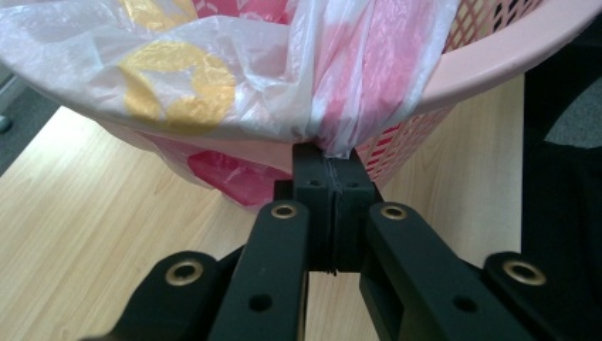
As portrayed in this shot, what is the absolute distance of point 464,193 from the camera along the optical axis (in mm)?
327

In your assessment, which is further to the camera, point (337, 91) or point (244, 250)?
point (337, 91)

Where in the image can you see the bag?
(212, 78)

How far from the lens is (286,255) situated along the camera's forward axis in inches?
2.51

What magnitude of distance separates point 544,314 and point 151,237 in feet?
1.157

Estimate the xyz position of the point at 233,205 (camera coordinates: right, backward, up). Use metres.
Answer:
(-0.075, -0.345, -0.039)

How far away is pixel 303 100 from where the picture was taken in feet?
0.330

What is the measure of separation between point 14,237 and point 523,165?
60.0 centimetres

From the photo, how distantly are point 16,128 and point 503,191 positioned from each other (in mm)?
1691

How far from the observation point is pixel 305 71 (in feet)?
0.334

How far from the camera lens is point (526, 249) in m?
0.311

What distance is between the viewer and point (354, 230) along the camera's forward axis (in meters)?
0.089

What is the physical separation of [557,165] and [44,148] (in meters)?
0.638

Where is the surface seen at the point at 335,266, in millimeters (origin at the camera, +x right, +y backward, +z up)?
(10, -91, -28)

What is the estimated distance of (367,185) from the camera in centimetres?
8.9

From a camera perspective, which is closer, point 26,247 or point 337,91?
point 337,91

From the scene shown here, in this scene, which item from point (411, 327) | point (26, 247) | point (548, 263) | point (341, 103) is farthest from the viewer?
point (26, 247)

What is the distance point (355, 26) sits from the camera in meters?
0.102
